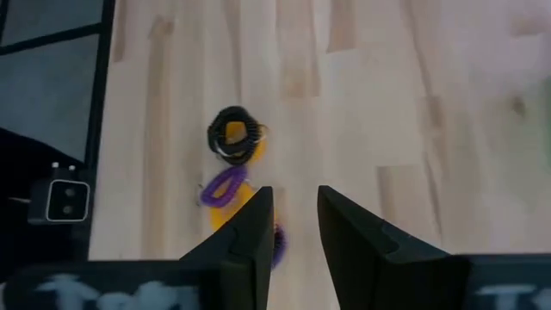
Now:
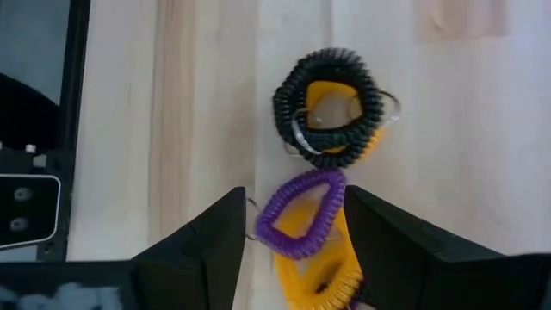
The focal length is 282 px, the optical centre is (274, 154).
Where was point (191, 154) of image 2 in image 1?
[167, 165]
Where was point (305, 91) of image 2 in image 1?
[223, 127]
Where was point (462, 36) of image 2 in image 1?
[301, 96]
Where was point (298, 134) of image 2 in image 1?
[217, 147]
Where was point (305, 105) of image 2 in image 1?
[223, 134]
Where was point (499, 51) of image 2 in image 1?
[317, 102]
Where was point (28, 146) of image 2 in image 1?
[71, 166]
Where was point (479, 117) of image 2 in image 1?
[309, 135]
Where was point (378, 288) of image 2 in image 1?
on the gripper
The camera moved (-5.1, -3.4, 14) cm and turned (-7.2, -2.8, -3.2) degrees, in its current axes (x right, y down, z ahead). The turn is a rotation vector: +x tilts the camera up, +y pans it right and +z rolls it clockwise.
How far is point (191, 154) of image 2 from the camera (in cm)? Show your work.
Same point in image 1: (167, 165)
Lens distortion: small
Corrected for the turn = (167, 165) rotated by (7.2, 2.8, 3.2) degrees = (183, 124)
Shift in y = 124 − 154 = -30 px
Pixels from centre = 124 − 154 = -30 px
Depth = (focal length × move down − pixels from centre × move ahead) / shift = (282 × (-3.4) − (-30) × 14) / (-30) = (-958.8 − (-420)) / (-30) = -538.8 / (-30) = 18.0 cm
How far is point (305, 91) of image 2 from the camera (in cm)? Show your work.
Same point in image 1: (223, 127)
Lens distortion: small
Corrected for the turn = (223, 127) rotated by (7.2, 2.8, 3.2) degrees = (239, 88)
Shift in x = 239 − 305 = -66 px
Pixels from centre = 239 − 274 = -35 px
Depth = (focal length × move right − pixels from centre × move ahead) / shift = (282 × (-5.1) − (-35) × 14) / (-66) = (-1438.2 − (-490)) / (-66) = -948.2 / (-66) = 14.4 cm
